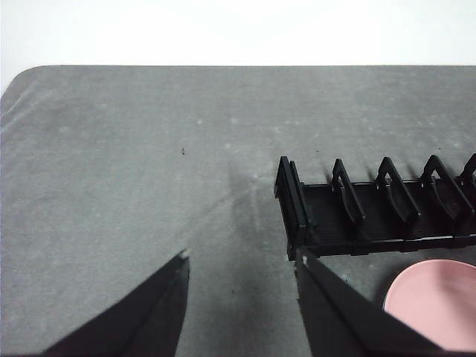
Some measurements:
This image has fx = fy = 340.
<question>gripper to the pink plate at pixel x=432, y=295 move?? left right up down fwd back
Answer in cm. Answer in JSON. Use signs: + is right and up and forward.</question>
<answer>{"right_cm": 22.8, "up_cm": -20.6, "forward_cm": 23.1}</answer>
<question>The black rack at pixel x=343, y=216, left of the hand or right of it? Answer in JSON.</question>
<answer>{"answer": "right"}</answer>
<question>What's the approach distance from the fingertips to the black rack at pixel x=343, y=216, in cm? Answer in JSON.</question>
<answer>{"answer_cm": 33.5}</answer>
